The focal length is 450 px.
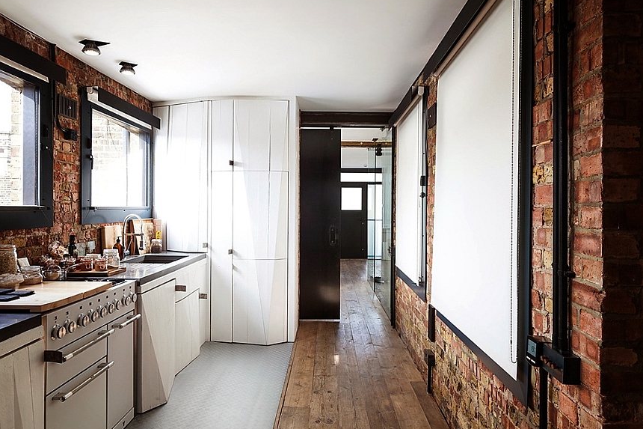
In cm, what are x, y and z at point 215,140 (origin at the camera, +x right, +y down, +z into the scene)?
(-108, -75, 457)

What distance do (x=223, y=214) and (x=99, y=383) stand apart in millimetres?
2325

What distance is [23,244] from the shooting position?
281cm

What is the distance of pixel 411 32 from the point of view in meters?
2.87

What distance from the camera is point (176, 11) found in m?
2.57

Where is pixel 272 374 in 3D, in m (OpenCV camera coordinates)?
(-0.41, 1.32, 3.72)

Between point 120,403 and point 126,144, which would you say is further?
point 126,144

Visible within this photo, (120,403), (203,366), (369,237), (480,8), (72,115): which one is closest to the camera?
(480,8)

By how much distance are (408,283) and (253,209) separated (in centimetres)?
170

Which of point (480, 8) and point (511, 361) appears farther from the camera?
point (480, 8)

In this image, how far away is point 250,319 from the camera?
4560 millimetres

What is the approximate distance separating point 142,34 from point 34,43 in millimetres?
719

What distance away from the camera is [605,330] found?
1307 millimetres

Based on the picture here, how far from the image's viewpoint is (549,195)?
5.17 feet

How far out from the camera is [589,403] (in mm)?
1347

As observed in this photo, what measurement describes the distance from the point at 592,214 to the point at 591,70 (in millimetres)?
437

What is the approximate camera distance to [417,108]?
3.83 metres

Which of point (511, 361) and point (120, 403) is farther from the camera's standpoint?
point (120, 403)

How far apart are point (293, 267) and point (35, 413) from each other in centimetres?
297

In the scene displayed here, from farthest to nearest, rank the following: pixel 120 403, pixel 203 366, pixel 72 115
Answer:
pixel 203 366, pixel 72 115, pixel 120 403

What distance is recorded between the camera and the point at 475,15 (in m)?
2.27

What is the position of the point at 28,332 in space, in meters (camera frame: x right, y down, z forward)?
(-1.22, 0.49, 1.86)

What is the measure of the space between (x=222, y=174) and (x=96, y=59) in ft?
5.10
